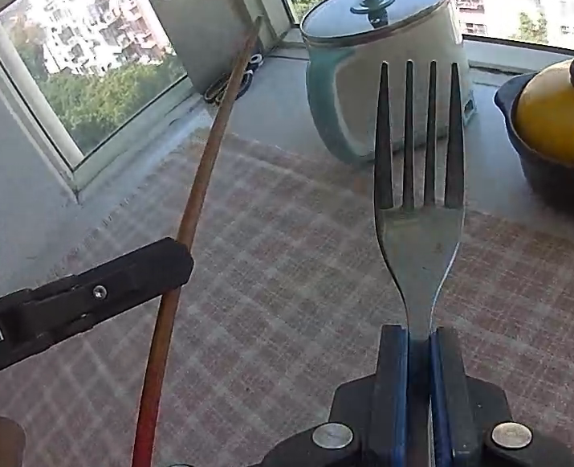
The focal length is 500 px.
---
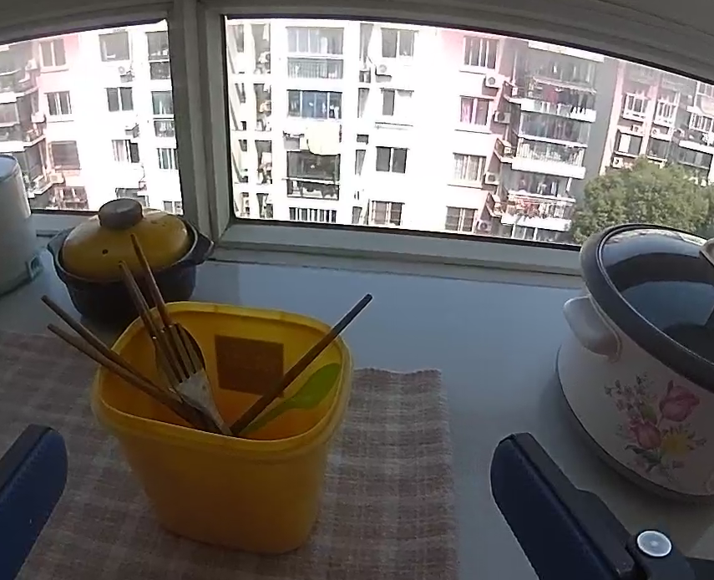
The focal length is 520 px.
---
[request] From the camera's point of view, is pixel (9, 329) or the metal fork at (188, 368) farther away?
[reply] pixel (9, 329)
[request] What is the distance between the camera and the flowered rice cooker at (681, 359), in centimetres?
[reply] about 30.8 cm
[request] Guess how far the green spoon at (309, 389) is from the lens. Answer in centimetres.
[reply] about 32.8 cm
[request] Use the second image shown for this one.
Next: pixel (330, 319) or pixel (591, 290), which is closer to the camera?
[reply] pixel (591, 290)
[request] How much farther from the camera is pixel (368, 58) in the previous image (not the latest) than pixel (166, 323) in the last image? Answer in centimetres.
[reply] 12.5 cm
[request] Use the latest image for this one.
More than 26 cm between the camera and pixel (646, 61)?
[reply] yes
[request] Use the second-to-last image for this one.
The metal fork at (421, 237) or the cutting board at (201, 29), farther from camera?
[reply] the cutting board
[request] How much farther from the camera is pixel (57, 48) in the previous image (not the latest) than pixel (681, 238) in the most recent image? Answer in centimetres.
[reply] 25.4 cm
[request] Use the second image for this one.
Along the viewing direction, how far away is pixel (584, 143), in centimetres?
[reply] about 62.7 cm
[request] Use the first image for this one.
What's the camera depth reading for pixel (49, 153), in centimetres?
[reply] about 72.4 cm
